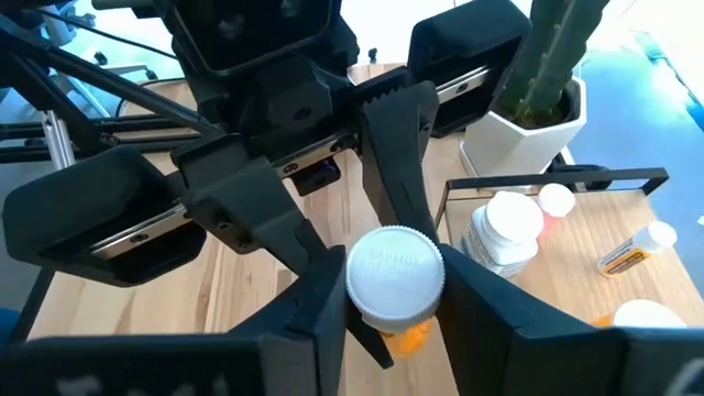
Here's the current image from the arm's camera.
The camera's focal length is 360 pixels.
closer to camera: point column 466, row 345 or point column 157, row 316? Return JSON.
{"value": "point column 466, row 345"}

Give me the difference in range between the white bottle at column 506, row 224 and the white cap at column 397, row 274, the first being farther. I need it in inches. Return JSON.
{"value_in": 6.1}

What distance separates point column 10, row 40 from the camera (inches)? Return JSON.
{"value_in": 16.4}

How distant is point column 231, row 275 from the white cap at column 397, row 274 (inches)? Return JSON.
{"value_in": 17.2}

Looking at this photo, what's the depth of point column 325, row 295 (inches)? Return JSON.
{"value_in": 2.8}

If I'm looking through this camera, how far away is point column 231, row 275 (inches)? Return JSON.
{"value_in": 18.9}

Please tell me the depth of point column 58, row 320 as seen from the camera. I need it in inches. Return JSON.
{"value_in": 17.9}

